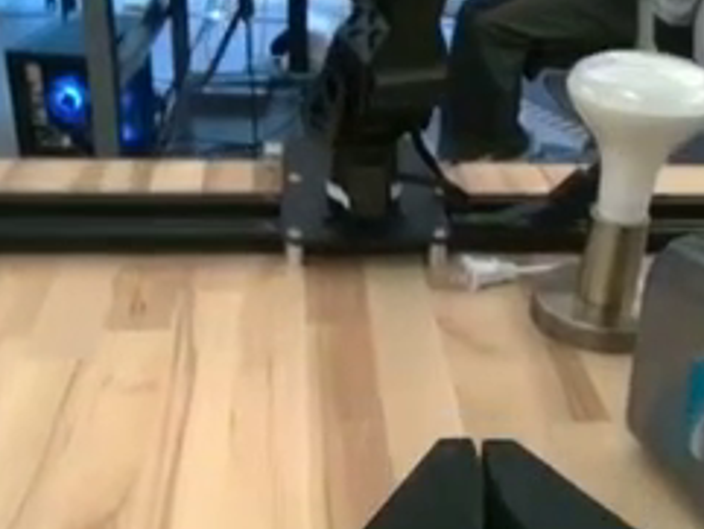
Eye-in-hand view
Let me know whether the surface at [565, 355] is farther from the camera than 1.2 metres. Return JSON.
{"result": false}

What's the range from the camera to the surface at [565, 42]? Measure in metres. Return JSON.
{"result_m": 2.446}

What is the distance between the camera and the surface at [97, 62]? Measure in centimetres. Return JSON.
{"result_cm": 205.1}

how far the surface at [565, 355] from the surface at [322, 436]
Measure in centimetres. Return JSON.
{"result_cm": 17.7}

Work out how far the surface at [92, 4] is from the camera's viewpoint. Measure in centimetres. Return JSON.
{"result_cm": 197.3}

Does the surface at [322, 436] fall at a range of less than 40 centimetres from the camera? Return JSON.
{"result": false}

